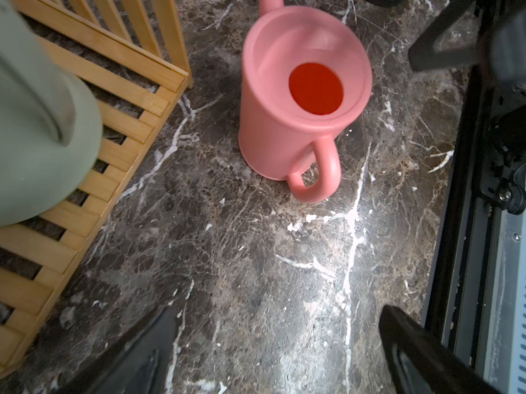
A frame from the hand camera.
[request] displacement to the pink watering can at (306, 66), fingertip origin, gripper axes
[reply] Right 2.2 centimeters, then up 9.1 centimeters, then forward 11.5 centimeters
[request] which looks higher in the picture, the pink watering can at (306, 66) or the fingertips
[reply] The pink watering can at (306, 66)
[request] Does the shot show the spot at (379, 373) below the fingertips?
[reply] Yes
